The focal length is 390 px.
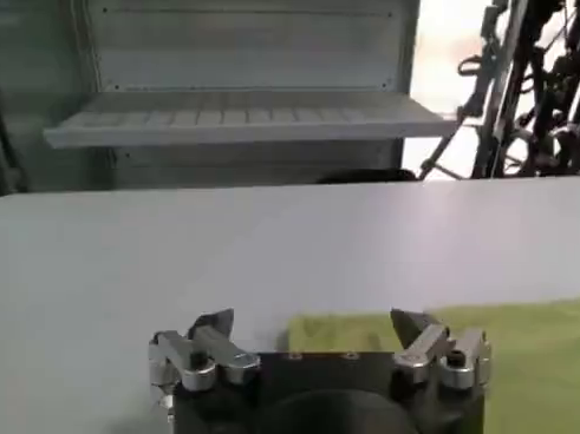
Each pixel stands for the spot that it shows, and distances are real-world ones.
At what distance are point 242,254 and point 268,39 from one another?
969 millimetres

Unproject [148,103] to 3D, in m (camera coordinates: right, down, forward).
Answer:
(-0.366, -0.294, 1.008)

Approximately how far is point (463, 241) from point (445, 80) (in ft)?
3.64

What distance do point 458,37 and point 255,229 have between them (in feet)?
3.86

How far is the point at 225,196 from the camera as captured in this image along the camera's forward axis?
0.39m

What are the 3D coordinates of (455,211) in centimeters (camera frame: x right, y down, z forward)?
(15.8, -0.5, 37.1)

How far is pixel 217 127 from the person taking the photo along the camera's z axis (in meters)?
0.85

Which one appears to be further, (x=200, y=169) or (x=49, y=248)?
(x=200, y=169)

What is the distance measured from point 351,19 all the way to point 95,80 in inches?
29.25

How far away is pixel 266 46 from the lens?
1118 mm

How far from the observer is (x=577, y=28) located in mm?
860

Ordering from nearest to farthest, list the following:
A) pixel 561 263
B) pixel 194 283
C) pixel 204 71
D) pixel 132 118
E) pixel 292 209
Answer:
pixel 194 283 < pixel 561 263 < pixel 292 209 < pixel 132 118 < pixel 204 71

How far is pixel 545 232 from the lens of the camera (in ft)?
1.11

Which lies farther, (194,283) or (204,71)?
(204,71)

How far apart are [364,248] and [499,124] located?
0.96 meters

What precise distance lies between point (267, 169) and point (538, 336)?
1.07 metres

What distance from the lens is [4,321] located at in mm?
234

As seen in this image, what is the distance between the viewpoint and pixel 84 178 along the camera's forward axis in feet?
3.39

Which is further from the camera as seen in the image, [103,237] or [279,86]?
[279,86]

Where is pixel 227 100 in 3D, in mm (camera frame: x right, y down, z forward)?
(-168, -311, 1048)

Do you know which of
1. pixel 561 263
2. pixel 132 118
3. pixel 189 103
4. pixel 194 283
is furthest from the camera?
pixel 189 103

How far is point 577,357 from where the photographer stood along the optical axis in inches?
8.42

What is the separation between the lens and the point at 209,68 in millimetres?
1123
